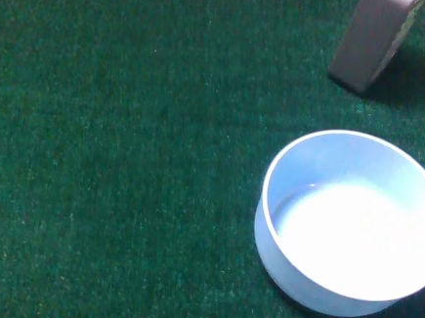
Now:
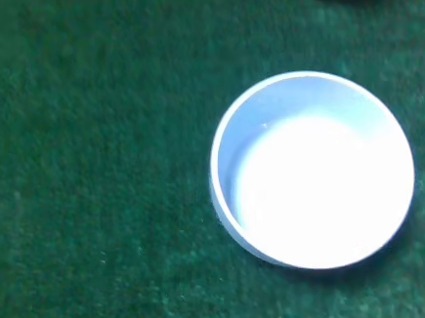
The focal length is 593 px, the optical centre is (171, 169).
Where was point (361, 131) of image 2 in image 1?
[398, 204]
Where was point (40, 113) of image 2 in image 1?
[102, 152]
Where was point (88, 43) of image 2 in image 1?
[153, 103]
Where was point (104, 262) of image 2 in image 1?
[144, 289]
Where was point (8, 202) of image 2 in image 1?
[61, 222]
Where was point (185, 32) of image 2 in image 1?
[239, 106]
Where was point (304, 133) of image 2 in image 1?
[344, 200]
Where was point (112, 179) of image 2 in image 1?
[161, 216]
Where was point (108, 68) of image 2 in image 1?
[168, 125]
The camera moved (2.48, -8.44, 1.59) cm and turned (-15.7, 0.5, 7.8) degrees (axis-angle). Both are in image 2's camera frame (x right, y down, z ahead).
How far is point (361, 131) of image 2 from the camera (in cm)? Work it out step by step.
Same point in image 1: (398, 204)
Lens distortion: small
Without the rotation = (398, 204) rotated by (15.7, -0.5, -7.8) degrees = (390, 8)
Disparity in y = 8 - 131 = -123 px
Pixels from centre = 8 - 169 = -161 px
Depth = (focal length * move down - pixels from centre * move ahead) / disparity = (593 * (-8.44) - (-161) * 1.59) / (-123) = (-5004.92 - (-255.99)) / (-123) = -4748.93 / (-123) = 38.6 cm
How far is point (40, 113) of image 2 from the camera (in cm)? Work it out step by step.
Same point in image 1: (102, 152)
Lens distortion: small
Without the rotation = (102, 152) rotated by (15.7, -0.5, -7.8) degrees = (80, -5)
Disparity in y = -5 - 113 = -118 px
Pixels from centre = -5 - 169 = -174 px
Depth = (focal length * move down - pixels from centre * move ahead) / disparity = (593 * (-8.44) - (-174) * 1.59) / (-118) = (-5004.92 - (-276.66)) / (-118) = -4728.26 / (-118) = 40.1 cm
